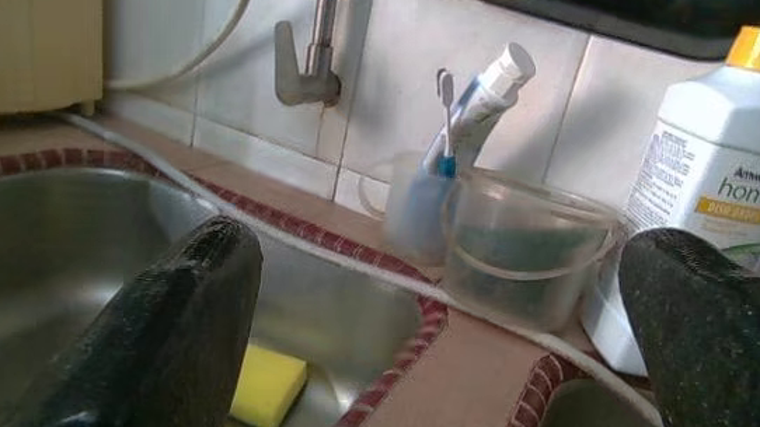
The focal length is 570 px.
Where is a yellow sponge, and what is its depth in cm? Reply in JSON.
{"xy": [272, 378], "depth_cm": 49.6}
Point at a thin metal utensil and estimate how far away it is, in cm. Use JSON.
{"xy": [443, 77], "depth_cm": 37.9}
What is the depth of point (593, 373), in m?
0.37
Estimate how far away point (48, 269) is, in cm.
54.2
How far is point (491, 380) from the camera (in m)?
0.34
